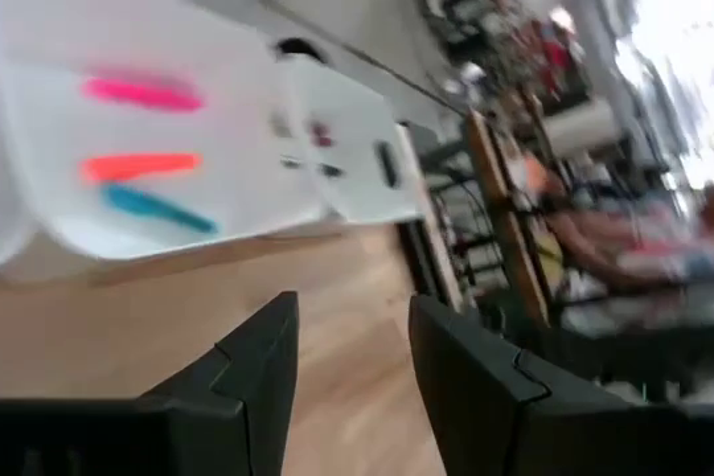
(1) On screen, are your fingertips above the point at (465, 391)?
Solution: yes
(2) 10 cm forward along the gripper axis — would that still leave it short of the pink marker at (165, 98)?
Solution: yes
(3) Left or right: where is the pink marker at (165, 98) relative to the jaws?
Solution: left
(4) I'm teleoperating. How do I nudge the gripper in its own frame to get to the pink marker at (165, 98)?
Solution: left by 12.3 cm, then up by 4.8 cm, then forward by 22.5 cm
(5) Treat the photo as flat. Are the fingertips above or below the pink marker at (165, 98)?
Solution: below
